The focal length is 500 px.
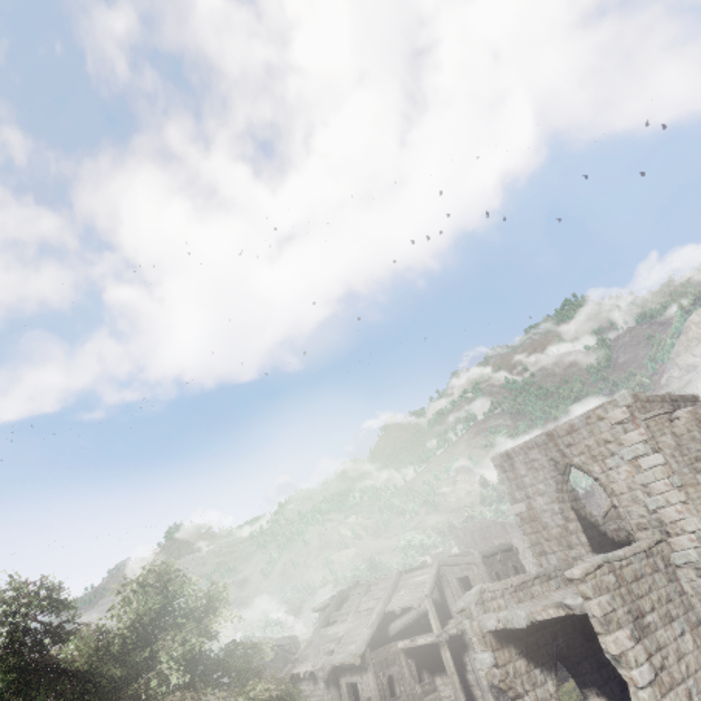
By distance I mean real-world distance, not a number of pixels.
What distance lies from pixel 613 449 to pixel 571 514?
2.96 meters

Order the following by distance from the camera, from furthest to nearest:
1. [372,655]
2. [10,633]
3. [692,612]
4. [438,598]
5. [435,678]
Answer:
[438,598], [435,678], [372,655], [692,612], [10,633]

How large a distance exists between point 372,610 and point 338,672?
332 centimetres

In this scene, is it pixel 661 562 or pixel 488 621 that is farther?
pixel 661 562

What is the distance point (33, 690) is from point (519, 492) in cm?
1725

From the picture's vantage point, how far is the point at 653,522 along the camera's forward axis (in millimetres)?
16495

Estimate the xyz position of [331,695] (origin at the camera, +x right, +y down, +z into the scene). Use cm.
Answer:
(-95, 1617, 2206)

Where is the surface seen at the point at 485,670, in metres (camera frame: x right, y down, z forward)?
(3.77, 9.23, 13.98)

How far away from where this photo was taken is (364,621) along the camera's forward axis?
24.1m

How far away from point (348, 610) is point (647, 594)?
53.2 ft

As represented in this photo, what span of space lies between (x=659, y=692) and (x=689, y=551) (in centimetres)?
469

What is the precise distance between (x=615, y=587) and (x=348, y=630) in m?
14.9

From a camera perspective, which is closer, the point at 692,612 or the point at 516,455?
the point at 692,612

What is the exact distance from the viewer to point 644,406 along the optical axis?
1779 centimetres

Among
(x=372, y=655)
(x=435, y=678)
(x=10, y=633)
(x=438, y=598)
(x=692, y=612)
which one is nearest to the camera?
(x=10, y=633)

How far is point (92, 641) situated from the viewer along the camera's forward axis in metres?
11.1

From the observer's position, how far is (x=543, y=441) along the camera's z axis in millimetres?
19592

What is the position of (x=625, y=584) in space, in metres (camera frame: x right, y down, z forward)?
(7.55, 6.58, 14.08)

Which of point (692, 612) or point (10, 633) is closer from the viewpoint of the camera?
point (10, 633)

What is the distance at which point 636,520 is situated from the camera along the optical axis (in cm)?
1687

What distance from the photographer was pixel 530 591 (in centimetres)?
1632

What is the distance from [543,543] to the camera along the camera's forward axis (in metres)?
19.2

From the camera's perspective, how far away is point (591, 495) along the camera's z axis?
58319mm
